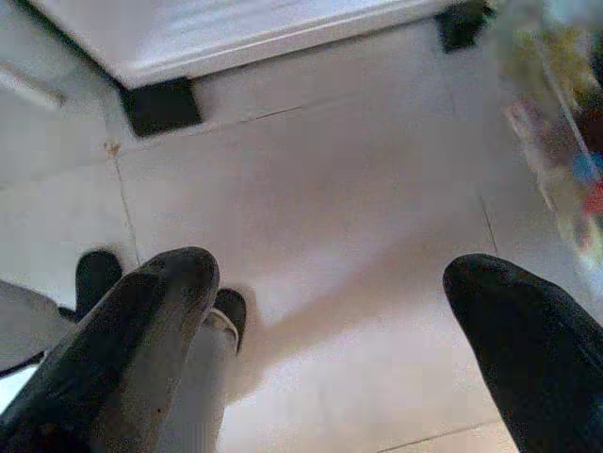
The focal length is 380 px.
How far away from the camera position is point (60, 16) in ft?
1.480

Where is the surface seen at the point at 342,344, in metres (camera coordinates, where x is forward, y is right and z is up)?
(0.616, 0.065, -0.197)

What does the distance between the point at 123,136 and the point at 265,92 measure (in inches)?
9.32

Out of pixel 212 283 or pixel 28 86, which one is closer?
pixel 212 283

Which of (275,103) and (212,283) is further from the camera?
(275,103)

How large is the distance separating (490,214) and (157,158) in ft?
1.805

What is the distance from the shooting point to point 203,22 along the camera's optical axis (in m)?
0.542

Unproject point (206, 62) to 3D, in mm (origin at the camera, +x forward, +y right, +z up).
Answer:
(602, -150, 251)

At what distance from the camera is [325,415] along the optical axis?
0.612m

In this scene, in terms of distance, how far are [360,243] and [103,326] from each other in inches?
22.60

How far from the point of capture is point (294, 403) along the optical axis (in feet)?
2.010

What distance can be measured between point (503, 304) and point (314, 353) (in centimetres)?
57.1

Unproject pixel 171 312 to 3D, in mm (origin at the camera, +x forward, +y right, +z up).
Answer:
(74, -25, -17)

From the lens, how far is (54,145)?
616mm

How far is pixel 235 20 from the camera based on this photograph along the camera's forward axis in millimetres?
560

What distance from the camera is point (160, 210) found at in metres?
0.618

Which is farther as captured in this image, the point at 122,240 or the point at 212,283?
the point at 122,240

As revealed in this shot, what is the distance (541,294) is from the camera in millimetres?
71

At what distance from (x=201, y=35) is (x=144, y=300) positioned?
0.589 metres

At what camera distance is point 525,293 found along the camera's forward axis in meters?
0.073

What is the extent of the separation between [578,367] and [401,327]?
1.931ft
